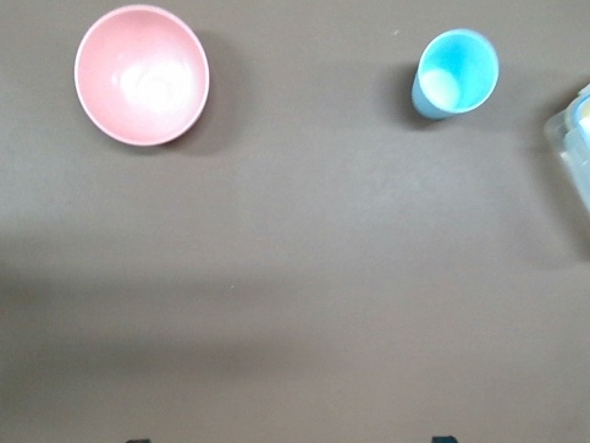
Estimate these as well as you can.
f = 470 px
As far as I can tell, the cup at (x=457, y=76) is 520 millimetres from the camera.
The distance between the lens and the pink bowl at (x=142, y=66) is 509 millimetres.
The true width of the cup at (x=457, y=76) is 83 millimetres.
